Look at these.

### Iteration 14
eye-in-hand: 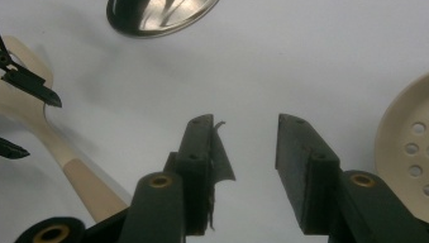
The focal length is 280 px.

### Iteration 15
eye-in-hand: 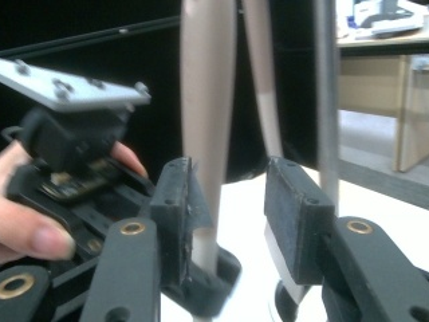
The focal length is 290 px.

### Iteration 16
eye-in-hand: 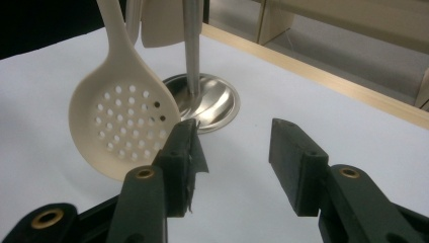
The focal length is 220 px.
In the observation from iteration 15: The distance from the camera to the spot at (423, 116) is 1555 mm.
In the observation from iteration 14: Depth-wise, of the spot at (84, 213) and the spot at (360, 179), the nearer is the spot at (360, 179).
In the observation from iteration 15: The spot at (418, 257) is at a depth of 410 mm.
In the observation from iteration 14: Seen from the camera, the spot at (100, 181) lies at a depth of 227 mm.
